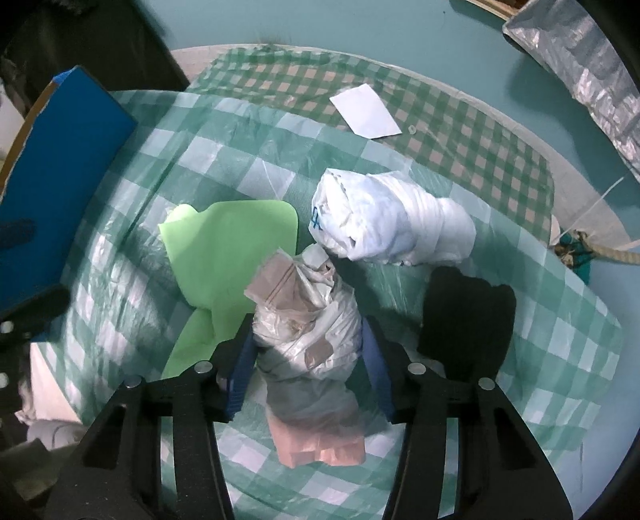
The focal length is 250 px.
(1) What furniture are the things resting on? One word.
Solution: Table
(2) What is the direct line distance between the black cloth at (468,316) and the light green cloth at (232,248)?
Solution: 5.3 in.
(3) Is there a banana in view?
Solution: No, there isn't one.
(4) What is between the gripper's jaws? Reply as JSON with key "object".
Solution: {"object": "crumpled clear plastic bundle"}
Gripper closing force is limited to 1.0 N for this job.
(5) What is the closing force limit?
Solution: 1.0 N
